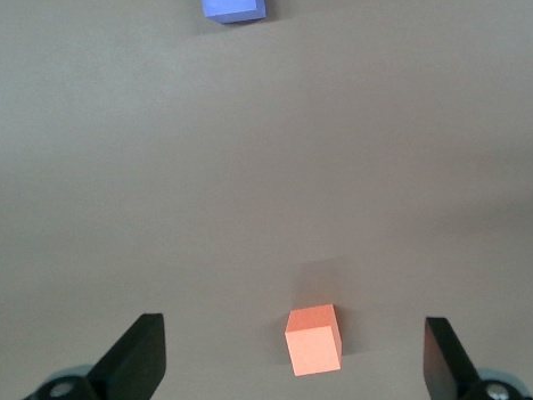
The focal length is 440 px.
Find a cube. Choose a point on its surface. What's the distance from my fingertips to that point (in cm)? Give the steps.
Where the fingertips would meet: at (298, 325), depth ≈ 16.4 cm
Cube: at (313, 333), depth ≈ 56.1 cm
Ahead = object depth - fingertip depth = 56.1 - 16.4 = 39.7 cm
Right of the fingertips ≈ -0.7 cm
Down from the fingertips ≈ 15.5 cm
Total distance = √(ahead² + right² + down²) = √(39.7² + (-0.7)² + 15.5²) = 42.6 cm
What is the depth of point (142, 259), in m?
0.61
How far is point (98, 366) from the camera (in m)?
0.12
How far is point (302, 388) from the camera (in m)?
0.64
